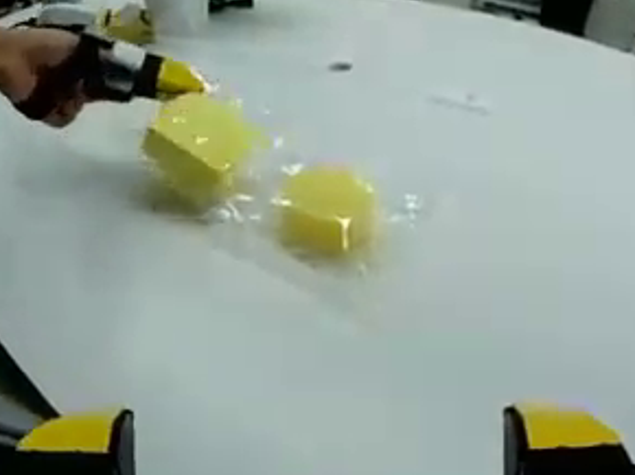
<question>camera to the yellow silicone block at (329, 206) distance pls
Answer in mm. Format: JSON</question>
<answer>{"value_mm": 356}</answer>
<question>Let's figure out how wide the yellow silicone block at (329, 206) is. Answer in mm. Format: JSON</question>
<answer>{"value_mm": 71}</answer>
